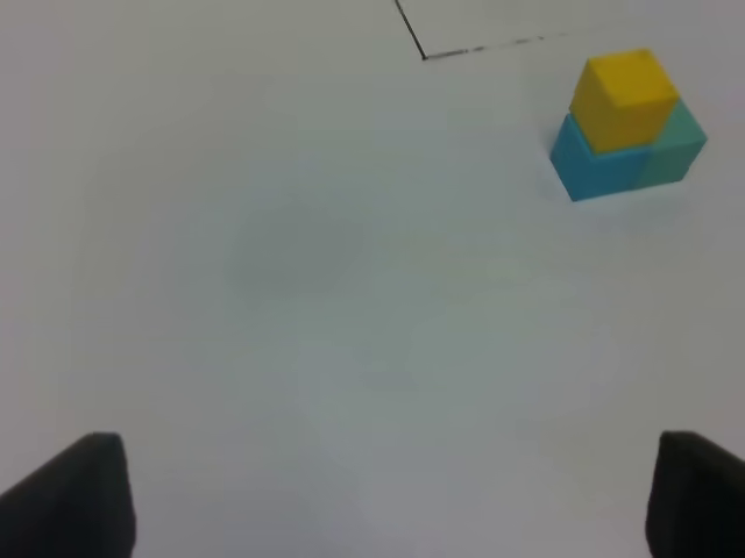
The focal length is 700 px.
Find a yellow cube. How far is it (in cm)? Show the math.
Location: (624, 101)
Endpoints: (614, 53), (633, 147)
Size in the image = √((633 − 614)² + (147 − 53)²) = 96 px
True size ≈ 5.6 cm
Distance from the camera = focal length × true size / size in the image = 700 × 5.6 / 96 = 40.8 cm
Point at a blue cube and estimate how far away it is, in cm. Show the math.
Location: (590, 174)
Endpoints: (553, 149), (637, 184)
Size in the image = √((637 − 553)² + (184 − 149)²) = 91 px
True size ≈ 5.8 cm
Distance from the camera = focal length × true size / size in the image = 700 × 5.8 / 91 = 44.6 cm
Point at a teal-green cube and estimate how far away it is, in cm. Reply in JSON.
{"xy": [681, 140], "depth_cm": 44.1}
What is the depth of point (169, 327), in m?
0.402
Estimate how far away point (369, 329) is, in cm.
40.5
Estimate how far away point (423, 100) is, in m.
0.504
